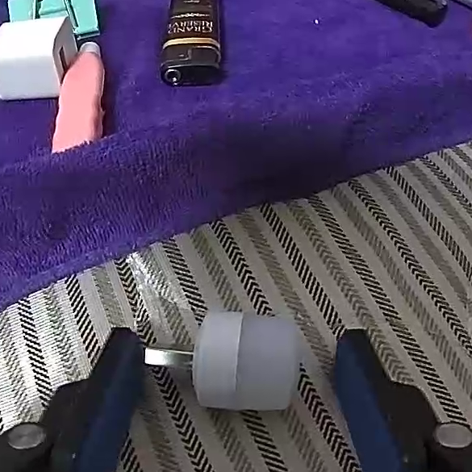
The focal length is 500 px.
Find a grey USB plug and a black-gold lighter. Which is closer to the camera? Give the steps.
Grey USB plug: pixel (243, 361), depth: about 10.5 cm
Black-gold lighter: pixel (192, 32), depth: about 19.2 cm
Depths: 10.5 < 19.2
Closer: grey USB plug
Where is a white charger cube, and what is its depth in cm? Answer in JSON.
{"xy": [29, 55], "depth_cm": 16.2}
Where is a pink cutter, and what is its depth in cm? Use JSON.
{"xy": [81, 98], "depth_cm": 16.2}
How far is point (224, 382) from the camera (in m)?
0.105
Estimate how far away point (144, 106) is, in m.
0.177
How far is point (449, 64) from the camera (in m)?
0.144
